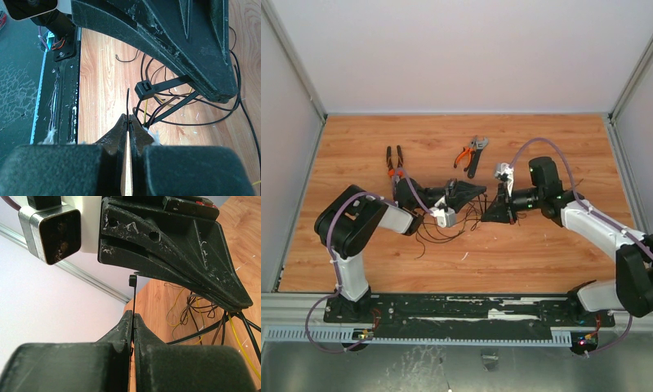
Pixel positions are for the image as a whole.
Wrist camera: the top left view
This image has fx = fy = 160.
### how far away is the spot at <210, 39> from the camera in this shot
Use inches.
About 3.6 inches from the camera.

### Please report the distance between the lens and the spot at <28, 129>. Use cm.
Roughly 39.2 centimeters from the viewpoint.

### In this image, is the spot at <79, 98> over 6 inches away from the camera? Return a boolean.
true

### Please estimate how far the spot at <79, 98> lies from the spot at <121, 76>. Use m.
0.114 meters or so.

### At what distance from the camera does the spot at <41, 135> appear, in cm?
Somewhere near 37.0 centimeters.

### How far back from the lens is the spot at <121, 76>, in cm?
That's 34.4 centimeters.

